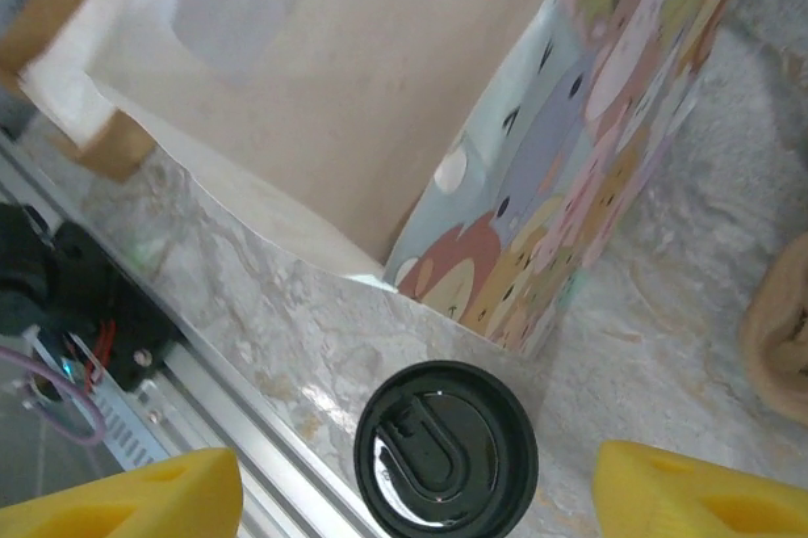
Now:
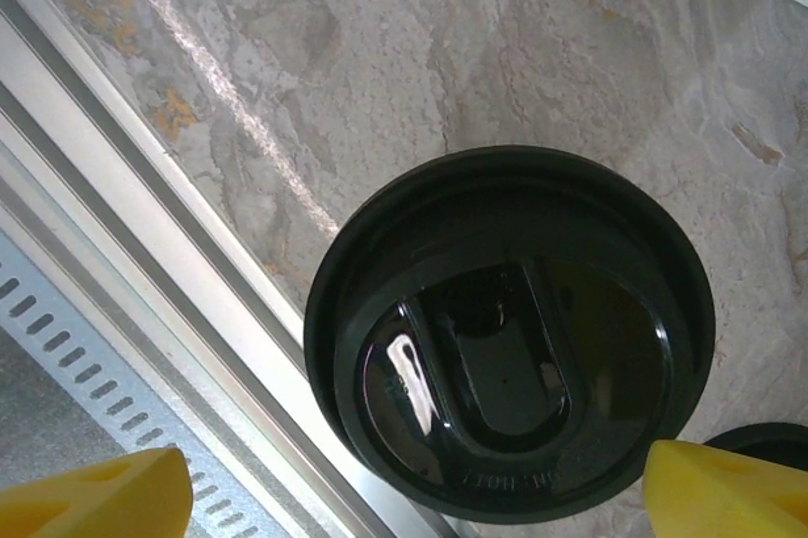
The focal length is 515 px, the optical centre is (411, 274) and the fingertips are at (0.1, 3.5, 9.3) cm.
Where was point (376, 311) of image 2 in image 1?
[368, 433]
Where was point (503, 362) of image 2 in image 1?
[423, 444]
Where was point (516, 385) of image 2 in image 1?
[432, 454]
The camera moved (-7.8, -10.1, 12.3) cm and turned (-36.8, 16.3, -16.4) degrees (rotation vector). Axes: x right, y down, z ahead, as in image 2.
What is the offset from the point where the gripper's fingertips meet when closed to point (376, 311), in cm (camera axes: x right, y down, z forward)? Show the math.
In image 1: (368, 433)
Lens distortion: small
With the camera's turn undone = (368, 433) rotated by (36.8, -16.3, 16.4) degrees = (209, 46)
Shift in y = 46 - 311 = -265 px
Pixels from centre = 46 - 274 = -228 px
Depth = (focal length * move down - pixels from centre * move ahead) / shift = (515 * (-10.1) - (-228) * 12.3) / (-265) = (-5201.5 - (-2804.4)) / (-265) = -2397.1 / (-265) = 9.0 cm
Right of the camera = (x - centre x) * depth / focal length = (376 - 411) * 9.0 / 515 = -0.6 cm
Down from the camera = (y - centre y) * depth / focal length = (311 - 274) * 9.0 / 515 = 0.6 cm
Offset = (right, down, depth) - fingertips = (-0.6, 0.6, 9.0) - (0.1, 3.5, 9.3) = (-0.7, -2.9, -0.3) cm
If I closed now, would that point be between the fingertips? no
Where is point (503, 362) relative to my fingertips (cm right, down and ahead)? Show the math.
In image 1: (423, 444)
Lens distortion: small
With the camera's turn undone = (423, 444) rotated by (36.8, -16.3, 16.4) degrees = (269, 77)
Shift in y = 77 - 362 = -285 px
Pixels from centre = 77 - 274 = -197 px
Depth = (focal length * move down - pixels from centre * move ahead) / shift = (515 * (-10.1) - (-197) * 12.3) / (-285) = (-5201.5 - (-2423.1)) / (-285) = -2778.4 / (-285) = 9.7 cm
Right of the camera = (x - centre x) * depth / focal length = (503 - 411) * 9.7 / 515 = 1.7 cm
Down from the camera = (y - centre y) * depth / focal length = (362 - 274) * 9.7 / 515 = 1.7 cm
Offset = (right, down, depth) - fingertips = (1.7, 1.7, 9.7) - (0.1, 3.5, 9.3) = (1.6, -1.8, 0.4) cm
If I closed now, would that point be between the fingertips? maybe
